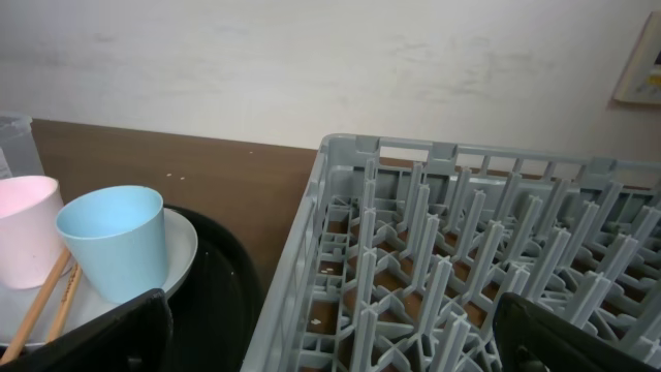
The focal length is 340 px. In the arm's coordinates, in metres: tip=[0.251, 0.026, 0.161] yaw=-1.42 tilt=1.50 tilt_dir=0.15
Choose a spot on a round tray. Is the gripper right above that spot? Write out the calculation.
Round tray: at (217, 301)
Where the gripper would land: below the image
Offset right in the image ≈ -0.095 m
Offset up in the image ≈ 0.153 m
Image right, in the arm's axes = (cos(yaw), sin(yaw)) = (cos(-1.42), sin(-1.42)) = (0.150, -0.989)
Image up, in the arm's axes = (-sin(yaw), cos(yaw)) = (0.989, 0.150)
Move = offset right * image right + offset up * image up = -0.095 * (0.150, -0.989) + 0.153 * (0.989, 0.150) = (0.137, 0.117) m
Goal = tip + move = (0.251, 0.026) + (0.137, 0.117) = (0.388, 0.143) m
Distance to move = sqrt(0.137^2 + 0.117^2) = 0.180 m
Lined up (within 0.02 m)? 0.180 >= 0.02, so no
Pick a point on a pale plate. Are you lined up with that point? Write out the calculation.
Pale plate: at (90, 305)
Where the gripper would land: below the image
Offset right in the image ≈ -0.205 m
Offset up in the image ≈ 0.141 m
Image right, in the arm's axes = (cos(yaw), sin(yaw)) = (cos(-1.42), sin(-1.42)) = (0.150, -0.989)
Image up, in the arm's axes = (-sin(yaw), cos(yaw)) = (0.989, 0.150)
Move = offset right * image right + offset up * image up = -0.205 * (0.150, -0.989) + 0.141 * (0.989, 0.150) = (0.109, 0.224) m
Goal = tip + move = (0.251, 0.026) + (0.109, 0.224) = (0.360, 0.250) m
Distance to move = sqrt(0.109^2 + 0.224^2) = 0.249 m
Lined up (within 0.02 m)? 0.249 >= 0.02, so no
